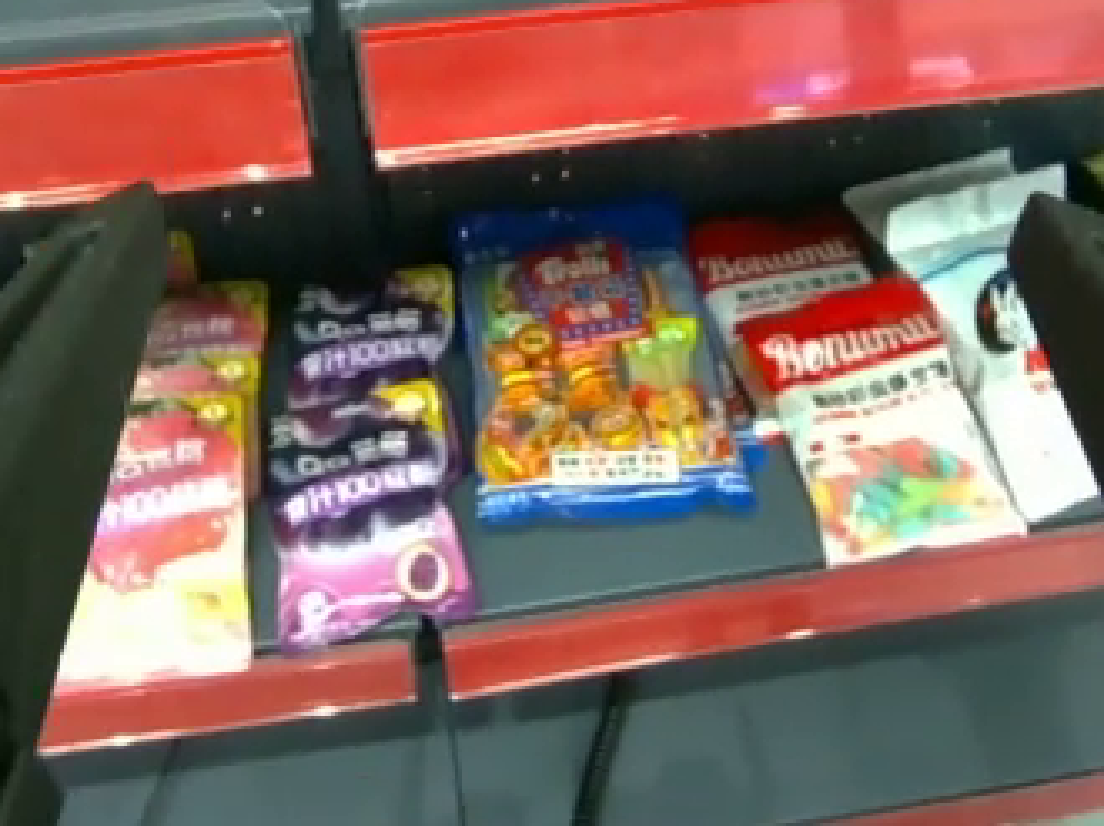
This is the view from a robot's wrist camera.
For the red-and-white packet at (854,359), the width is 4.3 in.
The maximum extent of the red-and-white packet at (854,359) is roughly 6.4 in.
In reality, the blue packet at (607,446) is 6.2 in wide.
